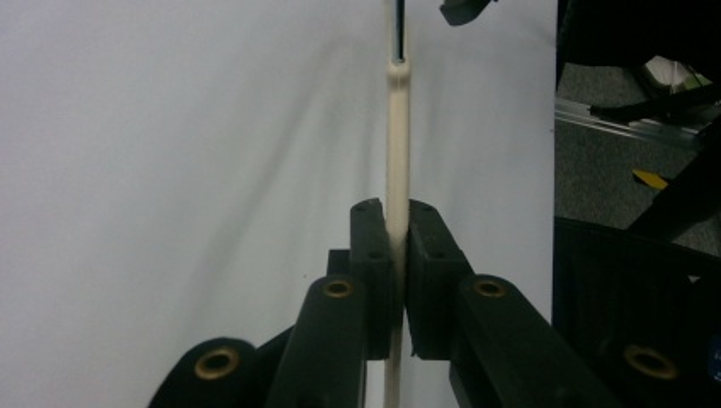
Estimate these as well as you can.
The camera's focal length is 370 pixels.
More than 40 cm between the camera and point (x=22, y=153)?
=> no
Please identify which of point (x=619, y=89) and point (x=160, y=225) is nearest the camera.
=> point (x=160, y=225)
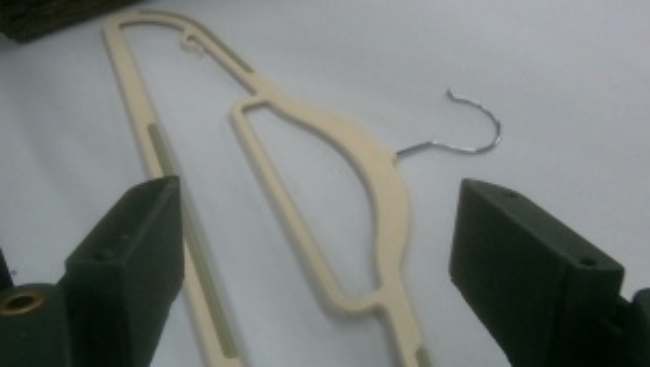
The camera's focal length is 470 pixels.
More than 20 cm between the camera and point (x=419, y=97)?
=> yes
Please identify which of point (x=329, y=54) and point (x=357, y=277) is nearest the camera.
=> point (x=357, y=277)
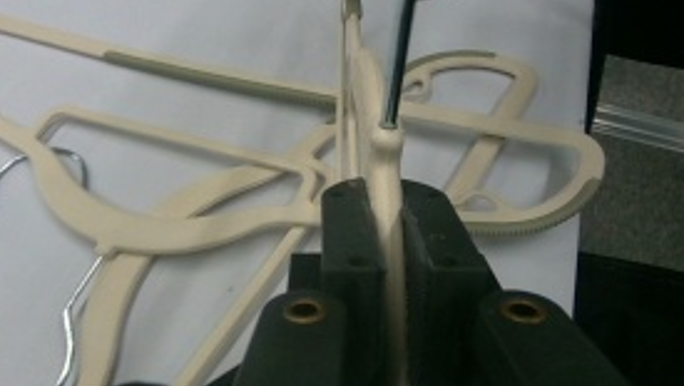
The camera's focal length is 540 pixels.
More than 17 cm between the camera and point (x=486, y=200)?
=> yes
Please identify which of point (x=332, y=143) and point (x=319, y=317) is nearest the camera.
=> point (x=319, y=317)
